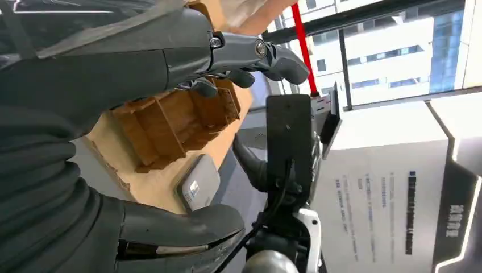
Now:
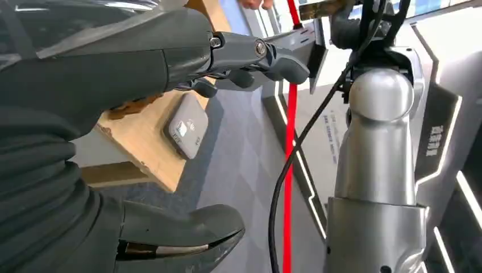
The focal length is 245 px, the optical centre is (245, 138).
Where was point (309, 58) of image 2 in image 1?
[323, 127]
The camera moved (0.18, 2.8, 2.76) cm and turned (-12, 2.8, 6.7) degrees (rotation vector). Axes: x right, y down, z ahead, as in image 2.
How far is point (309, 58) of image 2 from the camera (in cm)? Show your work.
Match in image 1: (323, 127)
Lens distortion: small
Corrected for the turn = (323, 127) rotated by (12, -2.8, -6.7) degrees = (308, 66)
Disparity in y = 66 − 58 = 8 px, too small to triangulate
Depth ≈ 123.2 cm
